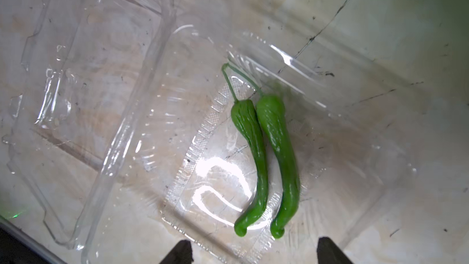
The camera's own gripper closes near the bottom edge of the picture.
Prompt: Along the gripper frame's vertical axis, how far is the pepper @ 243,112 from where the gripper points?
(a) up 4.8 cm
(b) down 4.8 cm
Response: (a)

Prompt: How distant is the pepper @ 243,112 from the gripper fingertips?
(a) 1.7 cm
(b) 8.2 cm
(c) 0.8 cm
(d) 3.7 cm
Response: (b)

